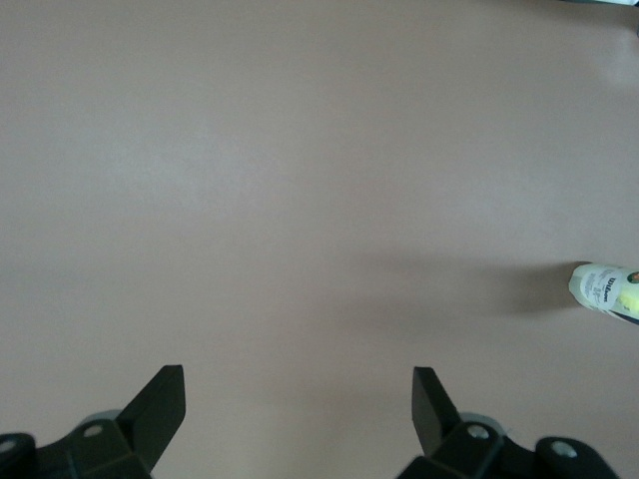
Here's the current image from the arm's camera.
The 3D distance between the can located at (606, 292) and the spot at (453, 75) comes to 15.0 inches.
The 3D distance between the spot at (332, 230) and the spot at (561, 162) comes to 14.7 inches.
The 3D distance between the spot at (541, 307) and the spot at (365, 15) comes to 20.9 inches.
